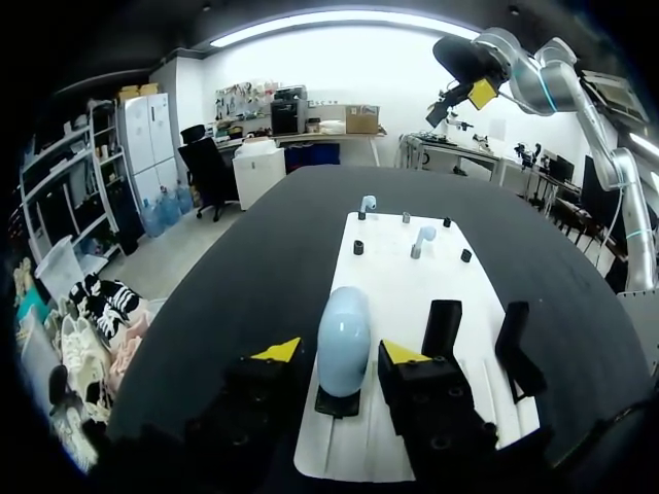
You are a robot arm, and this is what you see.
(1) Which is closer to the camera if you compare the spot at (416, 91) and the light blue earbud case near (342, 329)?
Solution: the light blue earbud case near (342, 329)
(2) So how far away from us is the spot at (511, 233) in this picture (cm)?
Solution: 29.3cm
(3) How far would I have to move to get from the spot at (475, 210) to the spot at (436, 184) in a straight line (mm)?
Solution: 147mm
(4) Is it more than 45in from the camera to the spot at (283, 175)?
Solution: yes
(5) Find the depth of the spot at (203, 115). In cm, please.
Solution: 242.6cm
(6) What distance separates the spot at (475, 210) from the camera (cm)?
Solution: 35.7cm
